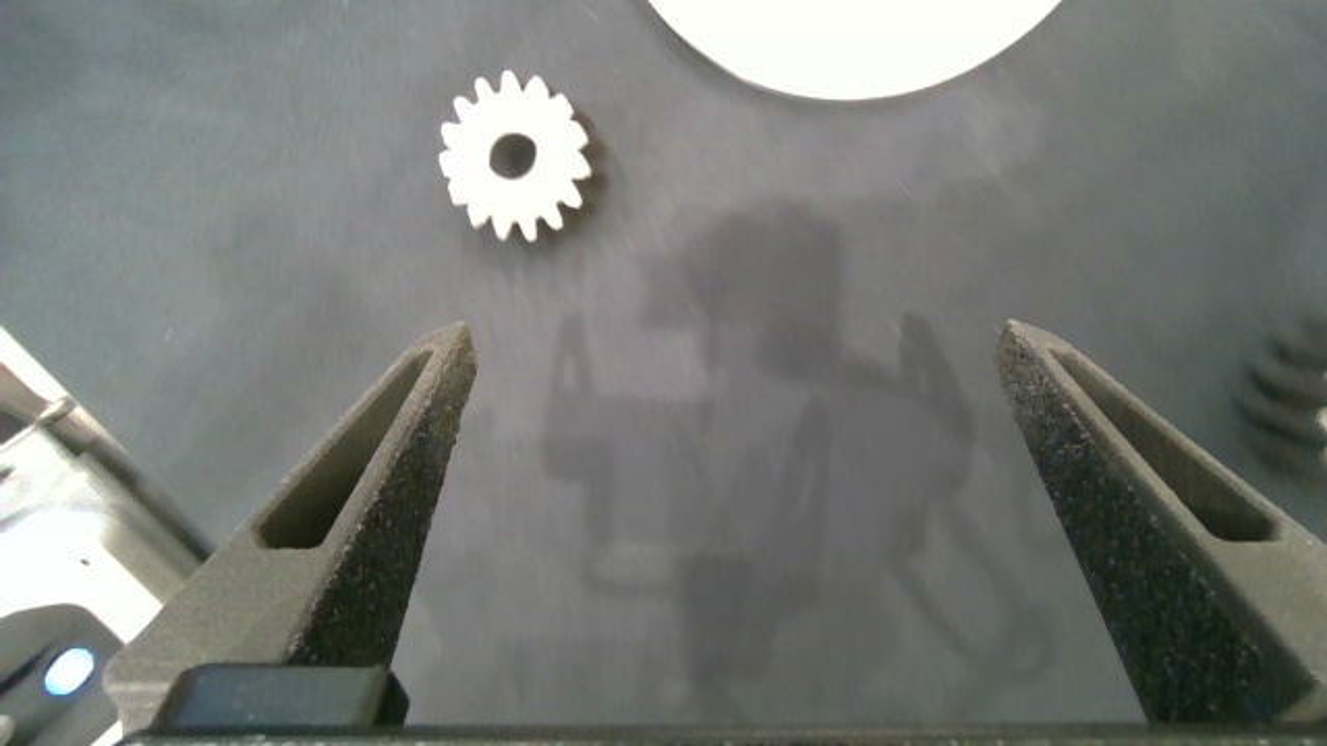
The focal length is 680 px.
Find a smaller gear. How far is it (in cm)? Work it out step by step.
Pixel: (513, 162)
Opposite edges: (515, 75), (515, 222)
Size in pixels = 222 − 75 = 147 px
Physical size ≈ 3.8 cm
Depth = focal length × physical size ÷ size in pixels = 680 × 3.8 ÷ 147 = 17.6 cm
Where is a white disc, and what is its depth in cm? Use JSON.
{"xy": [836, 50], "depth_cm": 18.3}
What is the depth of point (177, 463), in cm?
24.4
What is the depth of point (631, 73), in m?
0.197
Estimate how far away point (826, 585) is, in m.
0.216
